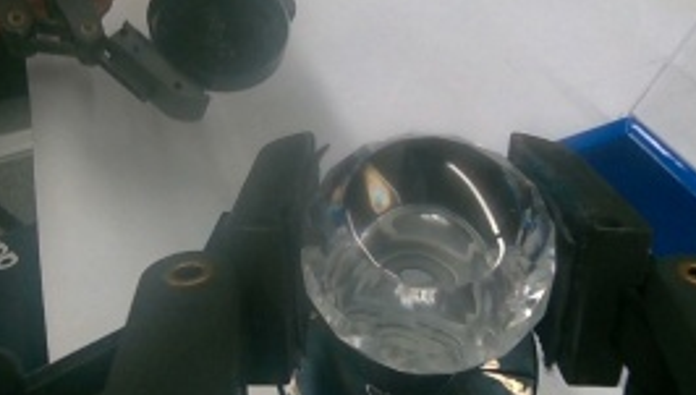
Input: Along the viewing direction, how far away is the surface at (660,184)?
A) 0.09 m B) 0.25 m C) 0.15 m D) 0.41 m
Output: B
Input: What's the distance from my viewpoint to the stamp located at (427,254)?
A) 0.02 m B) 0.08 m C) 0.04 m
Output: B
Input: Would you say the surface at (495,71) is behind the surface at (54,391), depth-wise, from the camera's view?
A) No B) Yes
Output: B
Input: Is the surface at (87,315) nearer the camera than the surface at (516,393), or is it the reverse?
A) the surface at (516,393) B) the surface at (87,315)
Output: A
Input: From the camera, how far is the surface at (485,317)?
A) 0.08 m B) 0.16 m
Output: A
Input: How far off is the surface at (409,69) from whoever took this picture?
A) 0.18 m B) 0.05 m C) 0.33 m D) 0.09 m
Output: C
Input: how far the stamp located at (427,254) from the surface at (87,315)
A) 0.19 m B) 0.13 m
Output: A
